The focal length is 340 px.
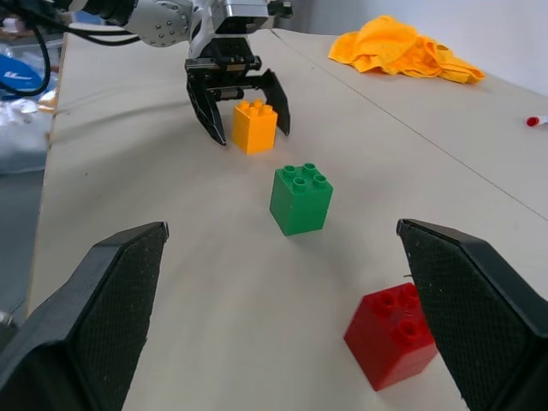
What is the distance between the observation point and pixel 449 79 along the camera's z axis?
634mm

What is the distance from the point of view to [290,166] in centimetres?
24.1

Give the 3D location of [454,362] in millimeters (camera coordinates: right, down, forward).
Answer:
(42, 36, 76)

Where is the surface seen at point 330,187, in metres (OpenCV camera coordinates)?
(0.041, -0.011, 0.230)

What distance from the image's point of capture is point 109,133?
12.68 inches

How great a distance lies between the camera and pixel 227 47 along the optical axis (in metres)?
0.320

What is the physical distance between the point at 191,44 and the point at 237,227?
0.207 metres

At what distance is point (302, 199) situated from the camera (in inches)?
8.82

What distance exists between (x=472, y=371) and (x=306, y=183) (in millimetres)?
170

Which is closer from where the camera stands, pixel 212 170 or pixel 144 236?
pixel 144 236

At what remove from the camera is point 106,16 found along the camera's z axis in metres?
0.306

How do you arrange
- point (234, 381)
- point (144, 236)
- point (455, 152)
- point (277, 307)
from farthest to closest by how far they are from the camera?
point (455, 152)
point (277, 307)
point (234, 381)
point (144, 236)

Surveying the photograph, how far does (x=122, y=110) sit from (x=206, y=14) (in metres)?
0.135

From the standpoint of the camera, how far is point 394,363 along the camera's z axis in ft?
0.480

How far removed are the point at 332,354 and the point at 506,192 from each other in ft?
0.844

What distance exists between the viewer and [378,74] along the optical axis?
1.965 feet

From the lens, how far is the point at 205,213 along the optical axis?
0.811 ft

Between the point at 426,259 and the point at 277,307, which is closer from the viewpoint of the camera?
the point at 426,259

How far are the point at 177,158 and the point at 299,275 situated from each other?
0.159 m

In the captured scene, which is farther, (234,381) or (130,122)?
(130,122)

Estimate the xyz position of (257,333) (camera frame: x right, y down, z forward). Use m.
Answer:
(-0.007, 0.068, 0.176)

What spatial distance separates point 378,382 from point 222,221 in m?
0.141

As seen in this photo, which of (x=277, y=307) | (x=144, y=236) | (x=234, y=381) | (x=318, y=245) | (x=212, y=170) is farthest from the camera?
(x=212, y=170)
